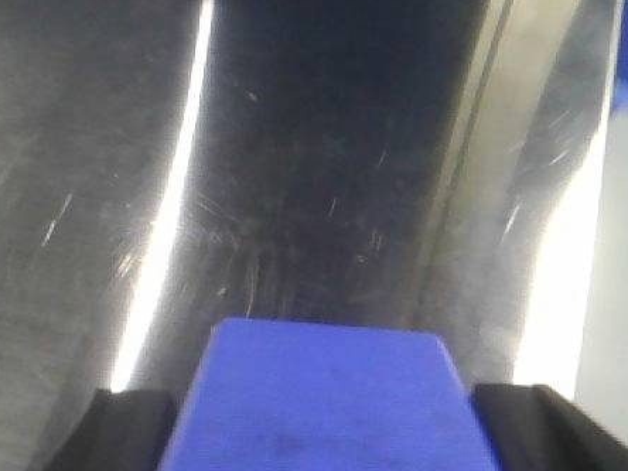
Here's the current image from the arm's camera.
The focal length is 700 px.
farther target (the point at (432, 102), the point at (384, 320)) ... point at (432, 102)
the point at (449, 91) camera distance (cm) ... 33.5
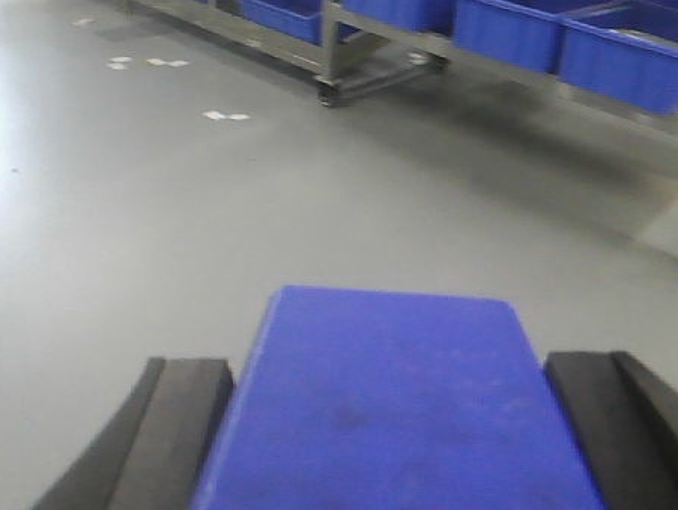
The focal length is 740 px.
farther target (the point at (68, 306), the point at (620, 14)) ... point at (620, 14)
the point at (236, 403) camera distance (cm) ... 10.0
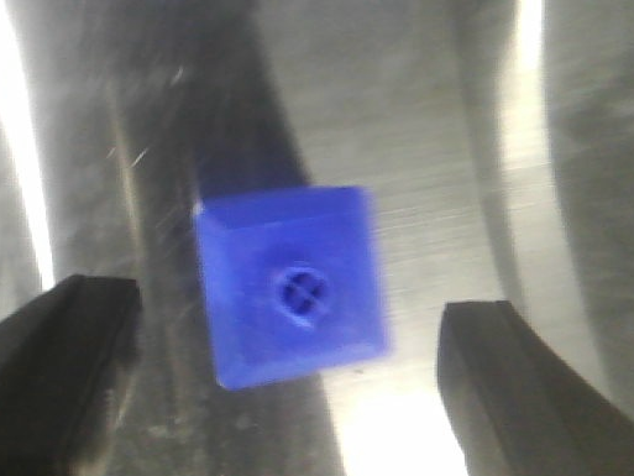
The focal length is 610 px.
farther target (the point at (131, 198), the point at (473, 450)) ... point at (131, 198)
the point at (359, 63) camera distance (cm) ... 20.9
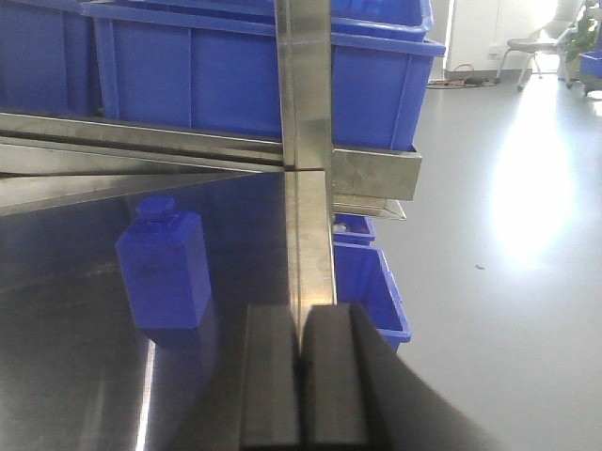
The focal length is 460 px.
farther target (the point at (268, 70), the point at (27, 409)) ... point at (268, 70)
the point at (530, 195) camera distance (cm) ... 229.0
